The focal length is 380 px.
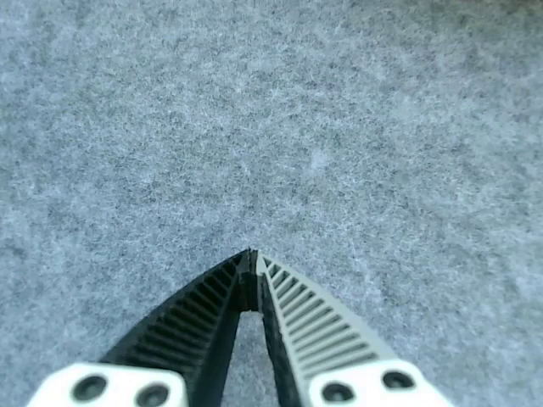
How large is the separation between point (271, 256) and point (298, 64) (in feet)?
0.217

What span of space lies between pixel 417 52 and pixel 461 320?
0.090m

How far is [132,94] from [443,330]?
0.426 feet

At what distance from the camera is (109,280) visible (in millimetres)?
130

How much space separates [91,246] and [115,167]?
0.028 meters

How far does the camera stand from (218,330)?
0.095m

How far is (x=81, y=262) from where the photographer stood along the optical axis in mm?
131

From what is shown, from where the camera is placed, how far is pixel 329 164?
0.129 metres

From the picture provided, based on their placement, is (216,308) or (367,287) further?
(367,287)

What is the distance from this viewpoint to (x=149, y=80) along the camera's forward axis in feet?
0.441

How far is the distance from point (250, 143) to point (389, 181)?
0.158 ft

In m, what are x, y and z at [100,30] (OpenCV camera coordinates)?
(-0.058, -0.059, 0.136)

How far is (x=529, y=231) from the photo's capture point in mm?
125

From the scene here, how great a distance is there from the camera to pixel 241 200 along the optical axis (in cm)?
13.0

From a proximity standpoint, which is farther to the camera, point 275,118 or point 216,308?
point 275,118

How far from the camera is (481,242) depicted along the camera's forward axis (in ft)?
0.411

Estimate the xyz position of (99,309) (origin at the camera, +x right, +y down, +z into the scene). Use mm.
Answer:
(-55, 37, 129)

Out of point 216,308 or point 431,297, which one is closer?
point 216,308

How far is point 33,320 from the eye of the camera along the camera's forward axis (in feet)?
0.428

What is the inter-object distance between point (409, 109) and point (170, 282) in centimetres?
9.9

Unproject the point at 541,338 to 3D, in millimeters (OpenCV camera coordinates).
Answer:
(89, 45, 122)
